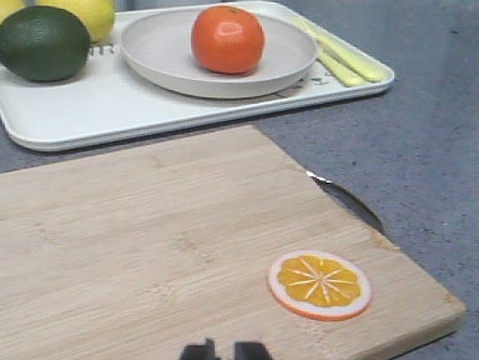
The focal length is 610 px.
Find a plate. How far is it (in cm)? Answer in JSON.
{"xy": [156, 43], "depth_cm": 66.5}
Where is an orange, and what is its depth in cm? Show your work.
Pixel: (319, 286)
Opposite edges: (268, 285), (369, 285)
Size in the image = 369 - 268 = 101 px
True size ≈ 5.8 cm
Distance = focal length × true size / size in the image = 610 × 5.8 / 101 = 35.0 cm
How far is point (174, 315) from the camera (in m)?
0.325
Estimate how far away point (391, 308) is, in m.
0.337
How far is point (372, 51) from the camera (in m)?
0.692
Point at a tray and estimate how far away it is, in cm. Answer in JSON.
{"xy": [106, 105], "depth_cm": 54.3}
